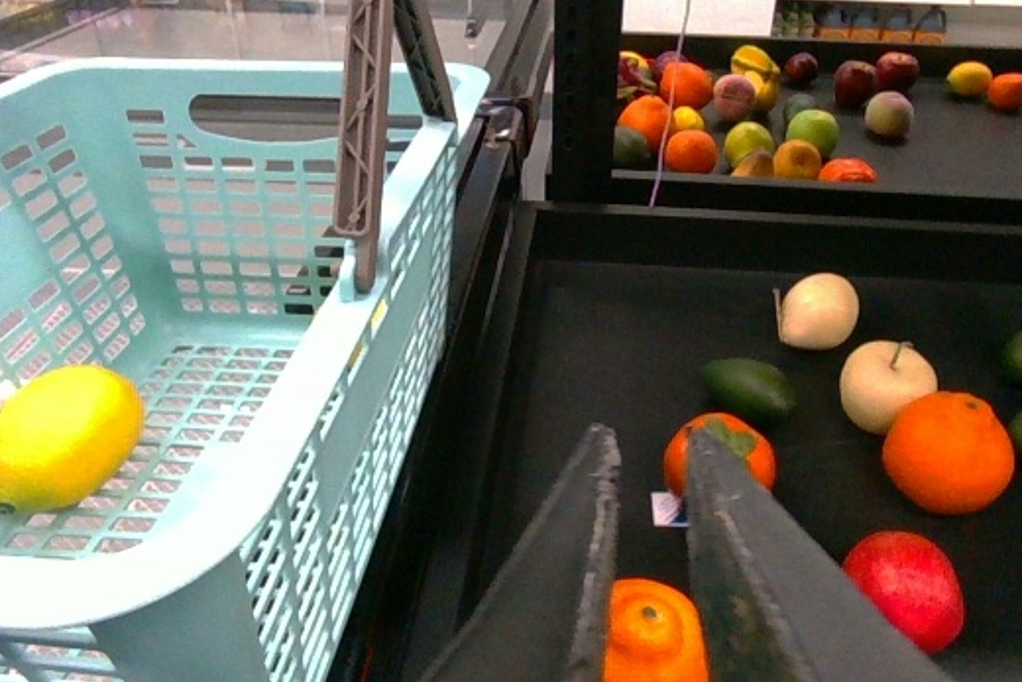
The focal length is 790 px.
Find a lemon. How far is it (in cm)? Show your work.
Position in the image: (67, 431)
Edges: (14, 394), (103, 483)
Size in pixels = √((103 - 14)² + (483 - 394)²) = 126 px
True size ≈ 6.1 cm
Depth = focal length × true size / size in pixels = 790 × 6.1 / 126 = 38.2 cm
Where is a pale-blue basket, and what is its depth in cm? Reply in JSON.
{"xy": [225, 339], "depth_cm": 53.7}
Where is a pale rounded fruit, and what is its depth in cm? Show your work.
Position in the image: (818, 313)
Edges: (779, 311), (857, 311)
Size in pixels = 857 - 779 = 78 px
True size ≈ 7.9 cm
Depth = focal length × true size / size in pixels = 790 × 7.9 / 78 = 80.0 cm
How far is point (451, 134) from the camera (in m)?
0.358
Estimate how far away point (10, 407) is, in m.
0.382
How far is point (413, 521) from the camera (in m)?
0.459
